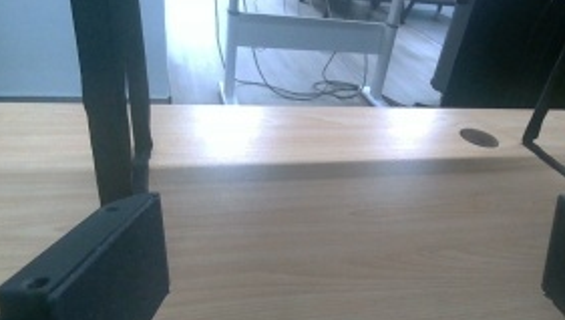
Please compare the spot at (29, 192) and the spot at (61, 35) and say which is nearer to the camera. Use a full sentence.

Comparing how far the spot at (29, 192) and the spot at (61, 35) are from the camera, the nearer is the spot at (29, 192).

